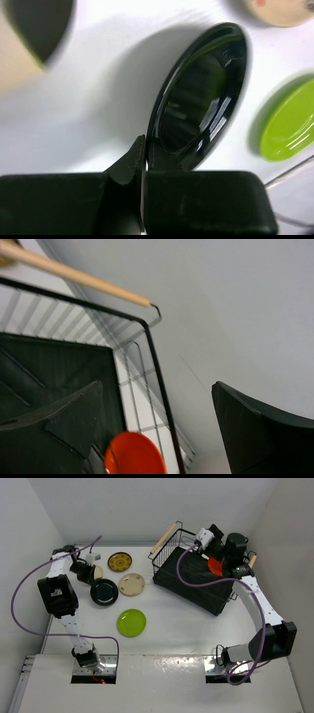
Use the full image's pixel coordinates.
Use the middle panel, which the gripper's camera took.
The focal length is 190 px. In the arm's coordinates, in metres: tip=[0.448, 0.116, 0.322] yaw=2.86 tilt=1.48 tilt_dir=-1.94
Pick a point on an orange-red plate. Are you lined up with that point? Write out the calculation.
Orange-red plate: at (134, 454)
Where the gripper would land, going straight down: (30, 444)
Error right in the image ≈ 0.174 m
Error up in the image ≈ -0.010 m
Image right, in the arm's axes = (cos(yaw), sin(yaw)) = (cos(2.86), sin(2.86)) = (-0.961, 0.278)
Image up, in the arm's axes = (-sin(yaw), cos(yaw)) = (-0.278, -0.961)
Move = error right × image right + error up × image up = 0.174 × (-0.961, 0.278) + (-0.010) × (-0.278, -0.961) = (-0.164, 0.058) m
New position = tip + move = (0.448, 0.116) + (-0.164, 0.058) = (0.284, 0.174) m
Distance to move = √((-0.164)² + 0.058²) = 0.174 m
Lined up (within 0.02 m)? 0.174 ≥ 0.02, so no
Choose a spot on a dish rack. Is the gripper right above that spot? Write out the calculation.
Dish rack: at (147, 337)
Where the gripper would land, going straight down: (30, 444)
Error right in the image ≈ 0.121 m
Error up in the image ≈ 0.218 m
Image right, in the arm's axes = (cos(yaw), sin(yaw)) = (cos(2.86), sin(2.86)) = (-0.961, 0.278)
Image up, in the arm's axes = (-sin(yaw), cos(yaw)) = (-0.278, -0.961)
Move = error right × image right + error up × image up = 0.121 × (-0.961, 0.278) + 0.218 × (-0.278, -0.961) = (-0.177, -0.176) m
New position = tip + move = (0.448, 0.116) + (-0.177, -0.176) = (0.271, -0.060) m
Distance to move = √((-0.177)² + (-0.176)²) = 0.250 m
Lined up (within 0.02 m)? 0.250 ≥ 0.02, so no
